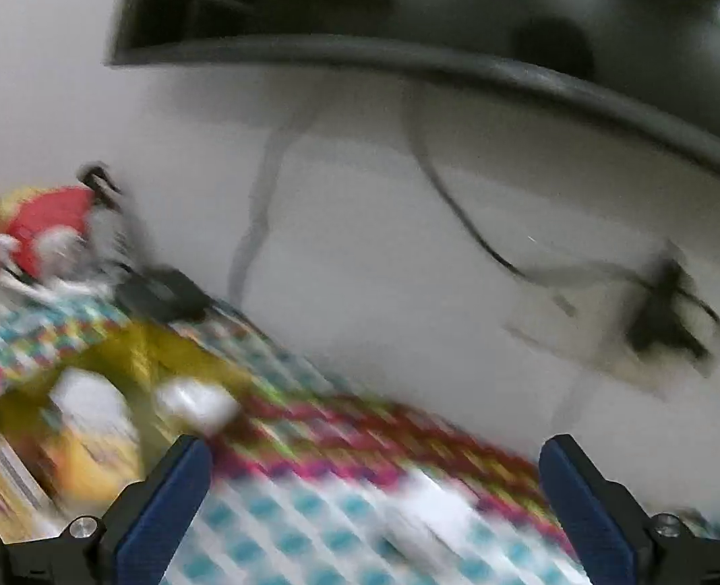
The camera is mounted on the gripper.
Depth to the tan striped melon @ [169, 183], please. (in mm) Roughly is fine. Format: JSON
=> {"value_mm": null}
Check whether the distance from the camera to pixel [610, 290] is below 630mm. Format: JSON
=> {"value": true}
Do you see a white wad anywhere? Format: JSON
=> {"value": true}
